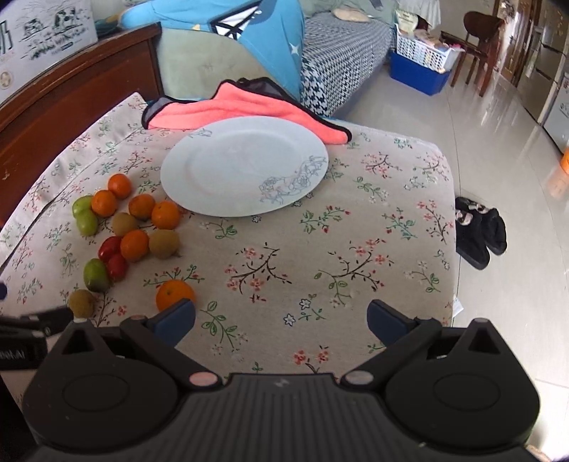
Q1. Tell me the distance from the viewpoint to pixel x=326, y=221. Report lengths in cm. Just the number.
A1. 26.9

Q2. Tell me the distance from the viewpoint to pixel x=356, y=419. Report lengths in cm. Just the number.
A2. 4.2

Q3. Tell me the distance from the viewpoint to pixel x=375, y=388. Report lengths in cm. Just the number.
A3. 5.4

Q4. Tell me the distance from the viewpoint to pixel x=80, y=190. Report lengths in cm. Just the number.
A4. 30.3

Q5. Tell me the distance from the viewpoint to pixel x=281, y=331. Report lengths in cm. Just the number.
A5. 20.2

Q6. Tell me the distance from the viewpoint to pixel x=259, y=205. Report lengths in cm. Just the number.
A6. 26.0

